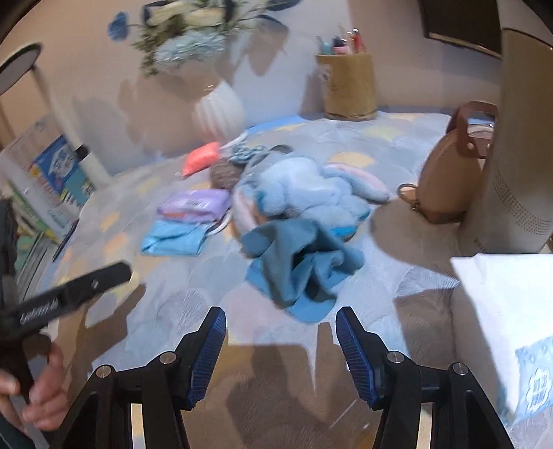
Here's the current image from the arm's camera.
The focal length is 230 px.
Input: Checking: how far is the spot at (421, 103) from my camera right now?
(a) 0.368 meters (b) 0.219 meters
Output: a
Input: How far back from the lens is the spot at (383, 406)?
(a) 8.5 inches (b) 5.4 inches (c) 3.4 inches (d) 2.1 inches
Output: d
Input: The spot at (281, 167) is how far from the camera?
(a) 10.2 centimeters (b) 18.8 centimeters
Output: b
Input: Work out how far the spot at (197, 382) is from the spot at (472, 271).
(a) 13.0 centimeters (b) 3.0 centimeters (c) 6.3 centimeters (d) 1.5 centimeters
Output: a
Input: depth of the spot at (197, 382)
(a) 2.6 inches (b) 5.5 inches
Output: a
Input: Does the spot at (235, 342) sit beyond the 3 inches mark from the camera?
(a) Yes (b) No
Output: a
